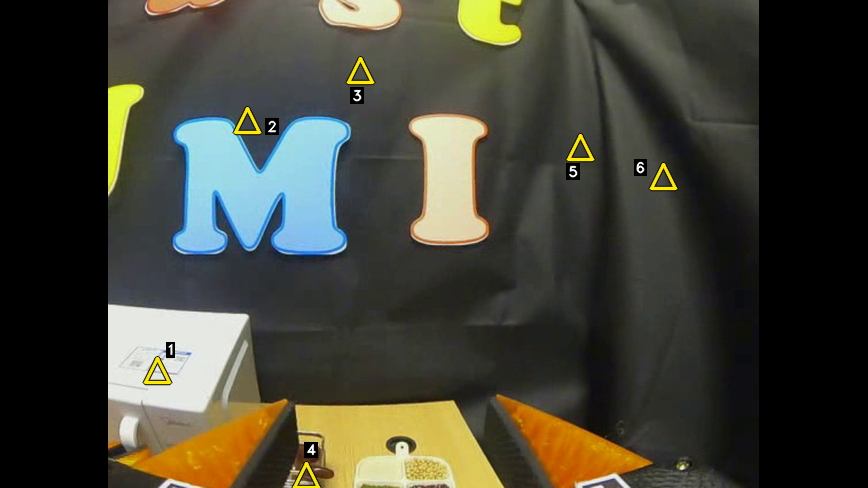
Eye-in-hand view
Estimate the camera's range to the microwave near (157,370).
That's 319 mm.

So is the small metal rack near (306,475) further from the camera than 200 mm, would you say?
Yes.

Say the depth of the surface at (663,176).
It's about 631 mm away.

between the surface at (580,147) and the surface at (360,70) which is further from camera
Looks like the surface at (580,147).

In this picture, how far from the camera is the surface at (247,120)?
Maybe 584 mm.

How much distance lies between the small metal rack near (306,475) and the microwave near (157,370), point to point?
About 256 mm, straight-line.

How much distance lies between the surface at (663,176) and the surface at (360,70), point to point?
roughly 659 mm

